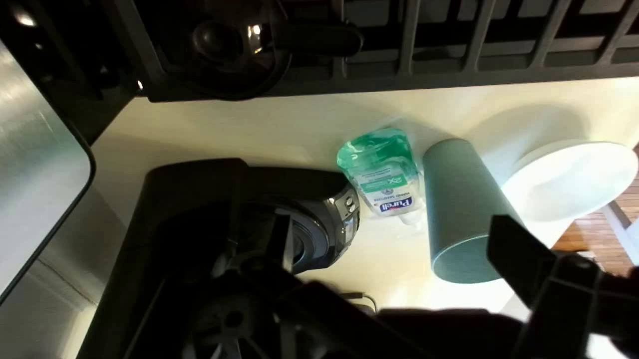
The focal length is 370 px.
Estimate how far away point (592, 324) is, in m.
0.083
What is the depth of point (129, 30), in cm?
25.9
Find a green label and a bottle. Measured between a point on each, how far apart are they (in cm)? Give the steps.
Green label: pixel (396, 181), depth ≈ 36.4 cm
Bottle: pixel (376, 163), depth ≈ 35.6 cm
Gap in the image plane ≈ 2.7 cm
Depth gap = 36.4 - 35.6 = 0.8 cm
Straight-line distance = √(gap in the image plane² + depth gap²) = √(2.7² + 0.8²) = 2.8 cm
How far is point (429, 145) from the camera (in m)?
0.386
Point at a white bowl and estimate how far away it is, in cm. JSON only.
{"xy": [573, 175], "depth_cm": 41.1}
